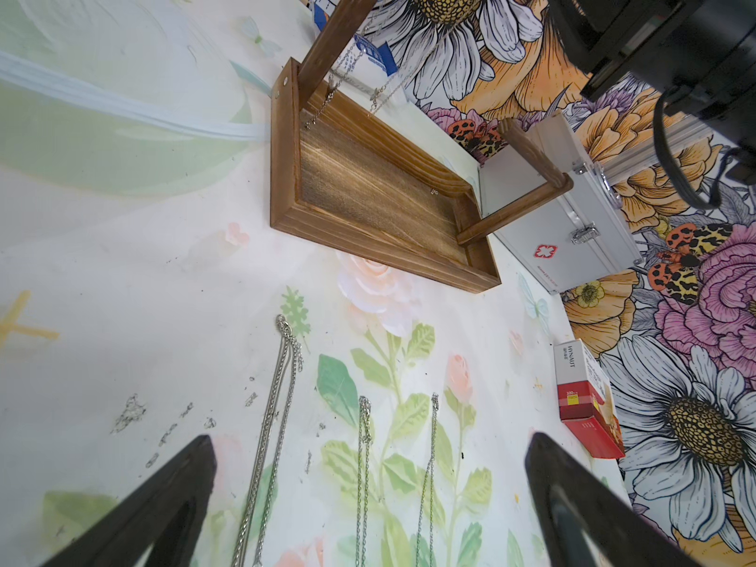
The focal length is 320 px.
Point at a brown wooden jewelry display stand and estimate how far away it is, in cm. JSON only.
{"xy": [364, 195], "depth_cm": 34.0}
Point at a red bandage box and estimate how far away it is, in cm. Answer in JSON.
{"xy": [584, 386], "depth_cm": 48.3}
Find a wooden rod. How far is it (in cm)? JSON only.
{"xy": [546, 192], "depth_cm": 37.3}
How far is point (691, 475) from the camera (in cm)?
55.8
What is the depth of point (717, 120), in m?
0.203
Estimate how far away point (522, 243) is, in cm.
57.5
